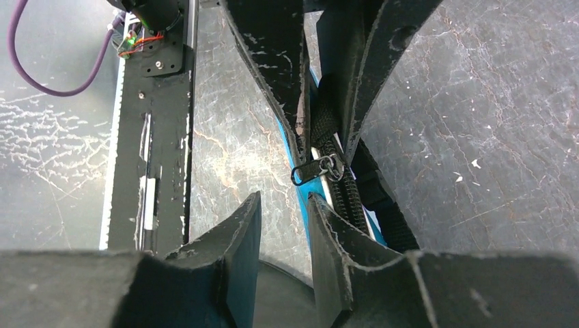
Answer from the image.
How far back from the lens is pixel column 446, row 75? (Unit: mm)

357

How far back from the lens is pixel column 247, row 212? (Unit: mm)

112

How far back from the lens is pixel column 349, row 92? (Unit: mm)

109

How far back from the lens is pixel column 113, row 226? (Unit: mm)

405

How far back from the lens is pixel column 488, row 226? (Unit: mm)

312

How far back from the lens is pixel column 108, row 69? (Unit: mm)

472

